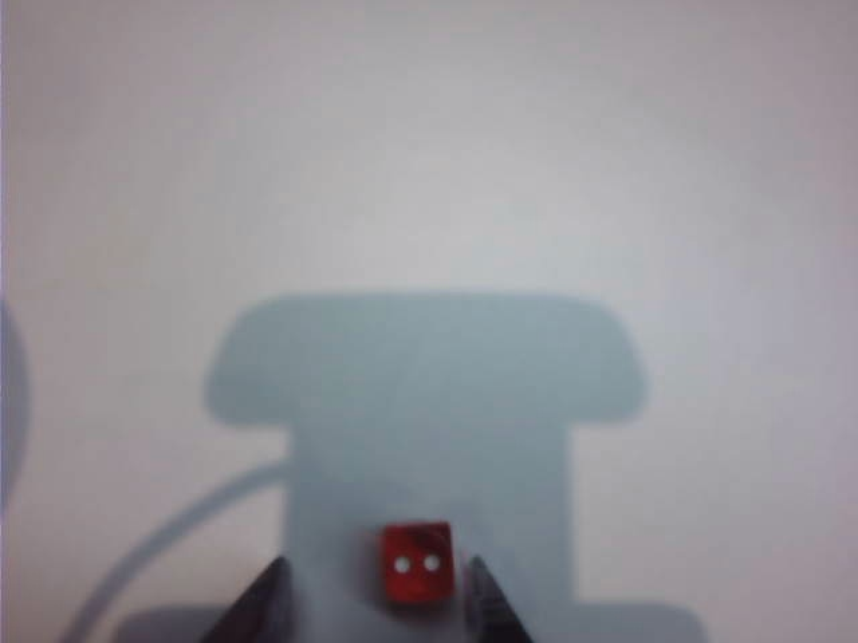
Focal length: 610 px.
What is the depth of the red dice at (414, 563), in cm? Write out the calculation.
Actual size ≈ 1.2 cm
Endpoints: (382, 563), (452, 563)
Apparent size = 452 - 382 = 70 px
Distance = focal length × actual size / apparent size = 610 × 1.2 / 70 = 10.5 cm
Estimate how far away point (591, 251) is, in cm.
12.9
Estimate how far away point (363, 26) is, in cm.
13.9
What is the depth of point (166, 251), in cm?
12.6
